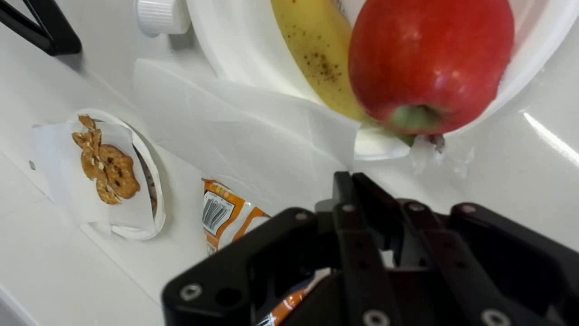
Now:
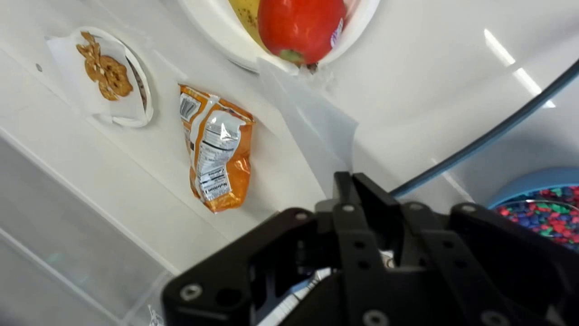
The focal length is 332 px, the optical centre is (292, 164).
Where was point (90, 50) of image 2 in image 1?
[89, 139]
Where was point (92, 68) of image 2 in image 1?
[89, 162]
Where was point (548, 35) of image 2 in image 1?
out of view
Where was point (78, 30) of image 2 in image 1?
[76, 114]
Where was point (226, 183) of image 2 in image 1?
out of view
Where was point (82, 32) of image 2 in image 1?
[80, 116]
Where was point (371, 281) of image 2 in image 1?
on the gripper
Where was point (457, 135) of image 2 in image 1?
out of view
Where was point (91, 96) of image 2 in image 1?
[85, 198]
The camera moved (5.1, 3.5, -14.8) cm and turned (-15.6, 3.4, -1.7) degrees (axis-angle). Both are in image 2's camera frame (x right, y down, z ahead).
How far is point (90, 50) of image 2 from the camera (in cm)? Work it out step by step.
Match in image 1: (89, 139)
Lens distortion: small
Corrected for the turn = (89, 139) rotated by (15.6, -3.4, 1.7) degrees = (49, 33)
Disparity in x = 49 - 90 = -41 px
Pixels from centre = 49 - 292 = -243 px
Depth = (focal length · move right - pixels from centre · move ahead) / disparity = (332 · 5.1 - (-243) · (-14.8)) / (-41) = (1693.2 - 3596.4) / (-41) = -1903.2 / (-41) = 46.4 cm
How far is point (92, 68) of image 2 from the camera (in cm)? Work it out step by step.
Match in image 1: (89, 162)
Lens distortion: small
Corrected for the turn = (89, 162) rotated by (15.6, -3.4, 1.7) degrees = (53, 60)
Disparity in x = 53 - 92 = -39 px
Pixels from centre = 53 - 292 = -239 px
Depth = (focal length · move right - pixels from centre · move ahead) / disparity = (332 · 5.1 - (-239) · (-14.8)) / (-39) = (1693.2 - 3537.2) / (-39) = -1844 / (-39) = 47.3 cm
